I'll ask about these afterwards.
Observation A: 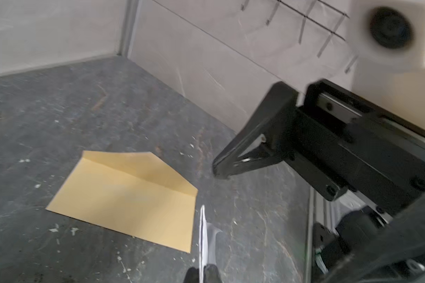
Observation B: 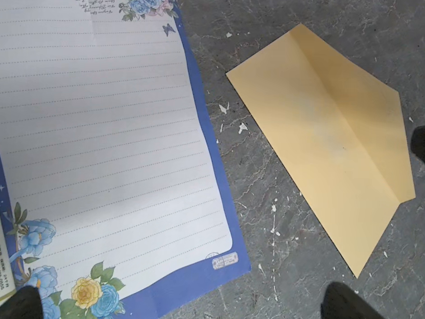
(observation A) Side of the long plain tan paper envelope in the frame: left.
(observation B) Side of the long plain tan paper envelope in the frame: right.
